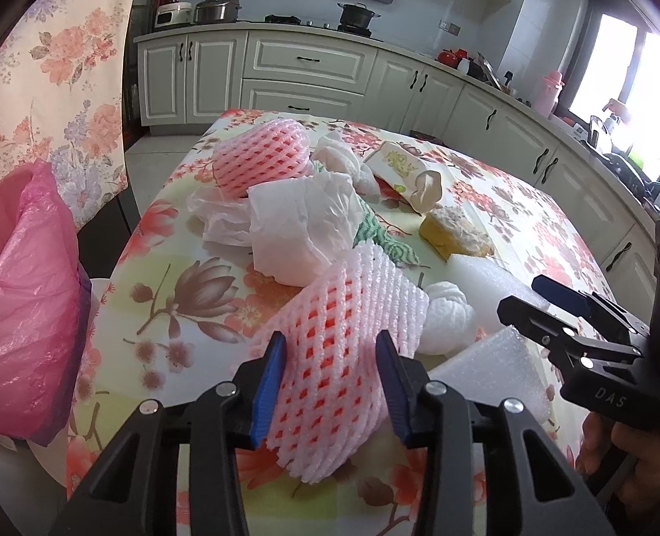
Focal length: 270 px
What is the depth value of the spot at pixel x=278, y=108 (cm)? Digits only. 141.7
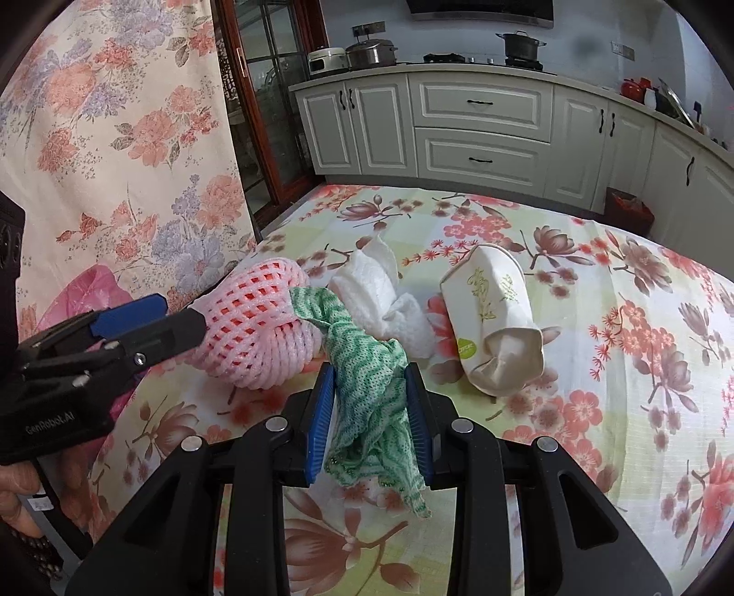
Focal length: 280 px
What is the depth value of the spot at pixel x=255, y=330 (cm)? Digits only. 14.7
